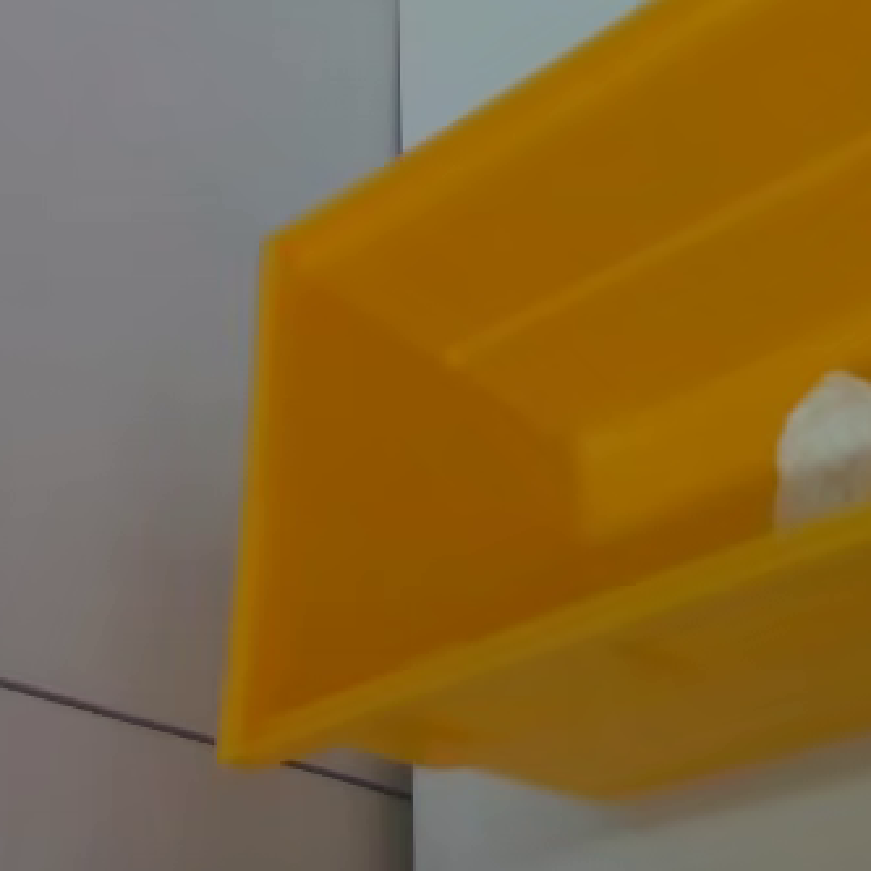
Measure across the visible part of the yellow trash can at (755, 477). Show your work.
True size ≈ 16.6 cm
Edge pixels: (632, 16), (825, 739)
Size in pixels = √((825 − 632)² + (739 − 16)²) = 748 px
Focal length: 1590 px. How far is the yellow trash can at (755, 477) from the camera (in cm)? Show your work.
Depth = focal length × true size ÷ size in pixels = 1590 × 16.6 ÷ 748 = 35.3 cm
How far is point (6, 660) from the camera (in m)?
0.393
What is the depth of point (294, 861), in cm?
44.2
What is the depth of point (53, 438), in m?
0.427
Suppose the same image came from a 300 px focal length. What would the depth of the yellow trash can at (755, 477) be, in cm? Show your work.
Depth = focal length × true size ÷ size in pixels = 300 × 16.6 ÷ 748 = 6.7 cm
